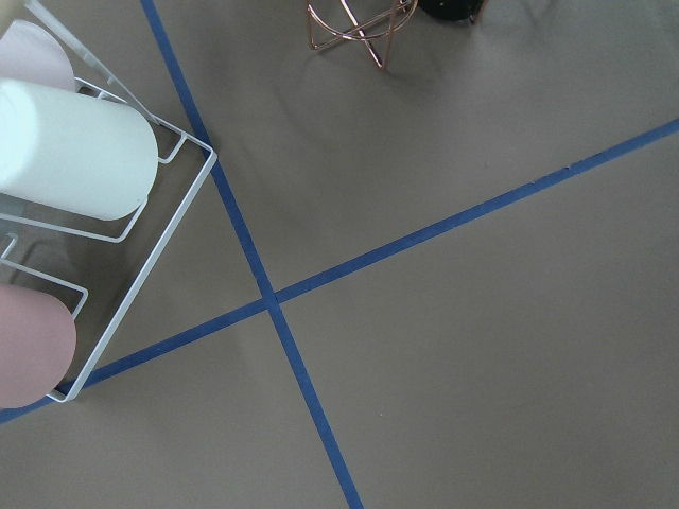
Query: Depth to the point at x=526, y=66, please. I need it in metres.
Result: Around 0.415 m.
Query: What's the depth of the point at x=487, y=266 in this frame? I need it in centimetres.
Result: Roughly 39.6 cm from the viewpoint.
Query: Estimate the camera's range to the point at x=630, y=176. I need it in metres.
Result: It's roughly 0.405 m from the lens.
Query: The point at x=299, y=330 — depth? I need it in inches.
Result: I'd estimate 15.3 in.
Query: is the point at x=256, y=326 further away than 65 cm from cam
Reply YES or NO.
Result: NO.
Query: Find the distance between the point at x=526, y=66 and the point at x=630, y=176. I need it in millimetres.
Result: Close to 125 mm.
